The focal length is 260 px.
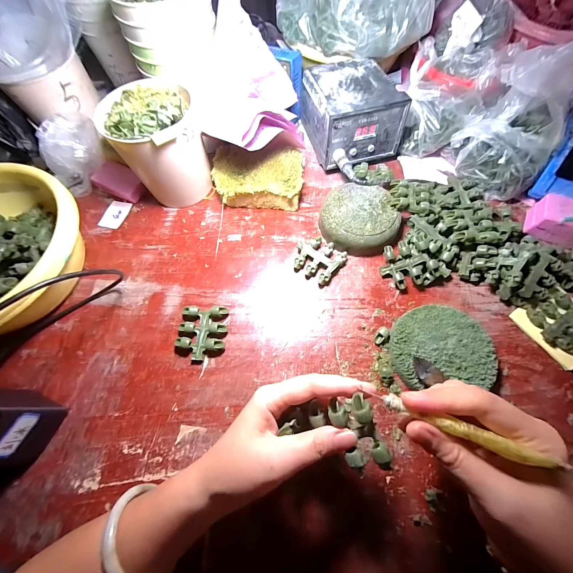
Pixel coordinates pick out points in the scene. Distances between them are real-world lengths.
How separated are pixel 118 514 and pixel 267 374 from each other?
16.3 centimetres

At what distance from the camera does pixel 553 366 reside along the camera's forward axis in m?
0.292

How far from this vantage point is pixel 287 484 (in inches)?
9.94

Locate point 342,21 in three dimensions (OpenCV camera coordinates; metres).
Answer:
(0.079, -0.377, 0.377)

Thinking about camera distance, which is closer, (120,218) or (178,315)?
(178,315)

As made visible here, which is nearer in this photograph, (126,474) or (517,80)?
(126,474)

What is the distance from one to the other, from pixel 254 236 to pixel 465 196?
303mm

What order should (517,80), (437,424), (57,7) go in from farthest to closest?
(57,7)
(517,80)
(437,424)

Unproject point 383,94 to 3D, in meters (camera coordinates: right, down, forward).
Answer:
(0.129, -0.256, 0.353)

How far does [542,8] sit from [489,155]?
0.282 metres

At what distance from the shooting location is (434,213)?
34.2cm

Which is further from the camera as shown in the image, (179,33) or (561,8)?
(561,8)

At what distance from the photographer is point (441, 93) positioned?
0.373 metres

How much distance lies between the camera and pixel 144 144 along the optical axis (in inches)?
11.81

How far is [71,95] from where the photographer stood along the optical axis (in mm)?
378

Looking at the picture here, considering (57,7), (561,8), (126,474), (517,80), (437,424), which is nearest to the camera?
(437,424)

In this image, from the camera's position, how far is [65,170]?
0.384 metres

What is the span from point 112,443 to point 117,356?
0.090m

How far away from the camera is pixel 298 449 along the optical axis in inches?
7.34

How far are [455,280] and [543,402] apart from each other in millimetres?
154

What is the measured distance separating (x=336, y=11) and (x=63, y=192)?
17.25 inches

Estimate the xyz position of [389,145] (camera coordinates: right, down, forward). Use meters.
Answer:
(0.155, -0.212, 0.398)

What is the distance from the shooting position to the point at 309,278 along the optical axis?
34.9 centimetres
